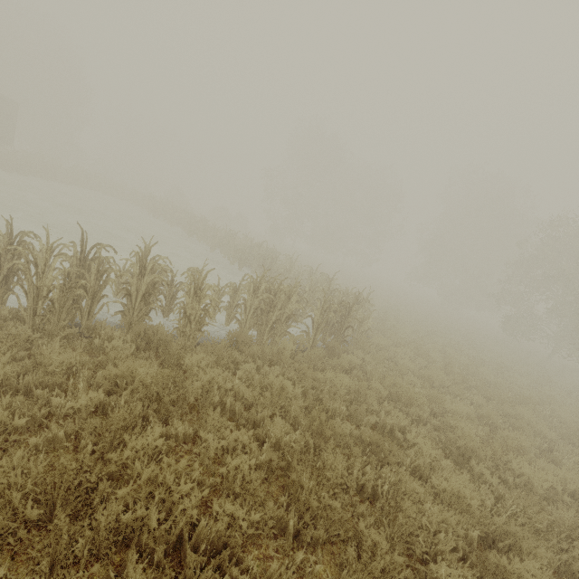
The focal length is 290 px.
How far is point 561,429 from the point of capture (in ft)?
27.9

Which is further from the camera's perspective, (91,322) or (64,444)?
(91,322)

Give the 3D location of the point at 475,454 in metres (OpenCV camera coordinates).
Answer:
(3.40, 3.02, 5.30)

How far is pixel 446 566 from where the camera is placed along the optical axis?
326 centimetres

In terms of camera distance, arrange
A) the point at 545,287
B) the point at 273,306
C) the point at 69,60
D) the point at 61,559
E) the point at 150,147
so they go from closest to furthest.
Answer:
1. the point at 61,559
2. the point at 273,306
3. the point at 545,287
4. the point at 69,60
5. the point at 150,147

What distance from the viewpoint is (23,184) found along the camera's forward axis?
71.7 feet

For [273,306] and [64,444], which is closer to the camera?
[64,444]

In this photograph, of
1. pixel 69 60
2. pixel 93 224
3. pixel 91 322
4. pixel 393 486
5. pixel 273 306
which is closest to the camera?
pixel 393 486

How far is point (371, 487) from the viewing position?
4156 mm

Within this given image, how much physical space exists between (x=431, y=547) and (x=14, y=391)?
18.0 ft

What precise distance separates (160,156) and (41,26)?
85.5ft

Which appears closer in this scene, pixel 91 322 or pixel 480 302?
pixel 91 322

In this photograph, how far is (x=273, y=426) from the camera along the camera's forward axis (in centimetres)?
442

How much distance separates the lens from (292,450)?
4047 millimetres

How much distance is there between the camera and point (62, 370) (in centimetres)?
404

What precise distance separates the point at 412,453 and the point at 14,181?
30.2m

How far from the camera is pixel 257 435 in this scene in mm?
4305
